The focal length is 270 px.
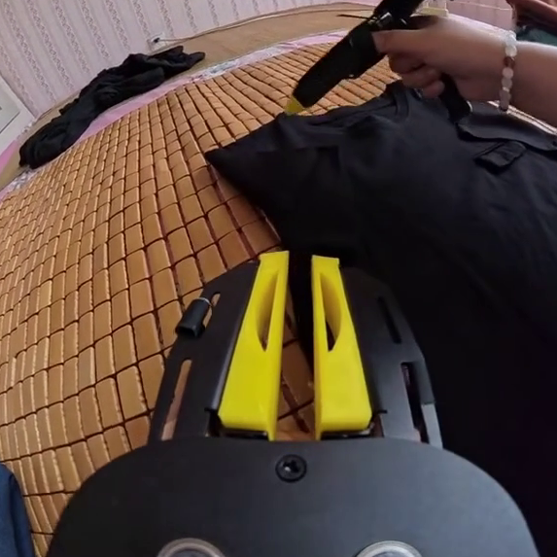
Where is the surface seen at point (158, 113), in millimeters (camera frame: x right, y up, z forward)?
(-292, 380, 538)

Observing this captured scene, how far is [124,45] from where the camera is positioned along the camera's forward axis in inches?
45.29

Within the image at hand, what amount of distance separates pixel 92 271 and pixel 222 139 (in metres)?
0.269

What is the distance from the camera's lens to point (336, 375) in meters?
0.073

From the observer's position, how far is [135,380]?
0.217m

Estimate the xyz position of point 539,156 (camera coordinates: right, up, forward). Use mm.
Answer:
(360, 161, 242)

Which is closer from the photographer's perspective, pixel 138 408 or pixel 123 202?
pixel 138 408

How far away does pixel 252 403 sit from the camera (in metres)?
0.067

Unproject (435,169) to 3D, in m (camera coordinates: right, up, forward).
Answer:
(0.184, 0.126, 0.270)

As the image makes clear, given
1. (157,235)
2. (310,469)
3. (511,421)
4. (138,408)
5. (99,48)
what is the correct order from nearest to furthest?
1. (310,469)
2. (511,421)
3. (138,408)
4. (157,235)
5. (99,48)

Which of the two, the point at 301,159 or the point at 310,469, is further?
the point at 301,159

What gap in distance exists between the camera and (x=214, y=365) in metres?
0.076

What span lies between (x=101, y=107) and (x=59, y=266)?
27.00 inches

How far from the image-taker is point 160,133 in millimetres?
464

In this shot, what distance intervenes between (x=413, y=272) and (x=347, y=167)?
0.152m

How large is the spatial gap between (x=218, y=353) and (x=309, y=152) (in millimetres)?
305

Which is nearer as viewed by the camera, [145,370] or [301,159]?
[145,370]

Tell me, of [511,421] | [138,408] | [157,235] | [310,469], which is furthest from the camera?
[157,235]

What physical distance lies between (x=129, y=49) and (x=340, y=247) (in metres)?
1.953

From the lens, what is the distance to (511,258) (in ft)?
0.646

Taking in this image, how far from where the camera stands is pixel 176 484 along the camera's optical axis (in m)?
0.046

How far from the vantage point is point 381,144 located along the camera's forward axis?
0.308m

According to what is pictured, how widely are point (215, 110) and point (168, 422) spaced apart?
54.6cm
